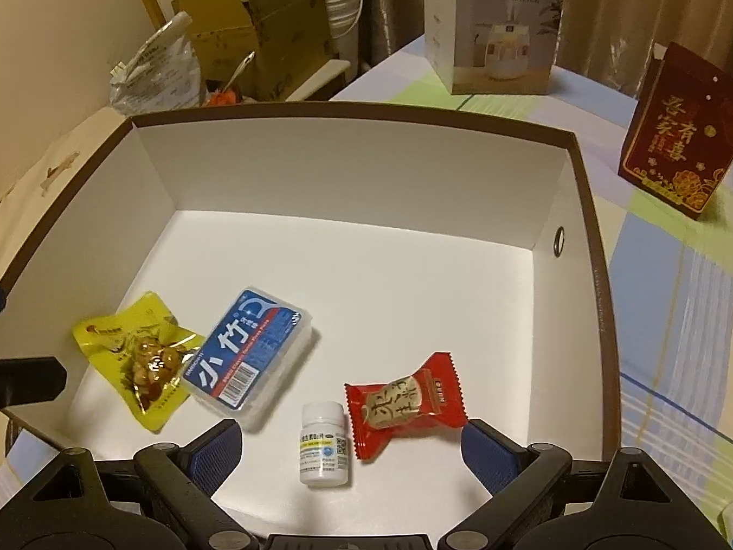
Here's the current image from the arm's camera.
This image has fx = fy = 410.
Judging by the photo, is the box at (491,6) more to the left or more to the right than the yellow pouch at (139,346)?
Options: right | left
right

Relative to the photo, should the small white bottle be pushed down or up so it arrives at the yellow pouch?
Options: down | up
up

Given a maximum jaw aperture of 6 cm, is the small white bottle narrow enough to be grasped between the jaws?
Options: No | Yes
Yes

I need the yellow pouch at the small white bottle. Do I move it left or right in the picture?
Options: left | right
right

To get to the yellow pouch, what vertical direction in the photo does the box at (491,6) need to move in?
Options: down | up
down

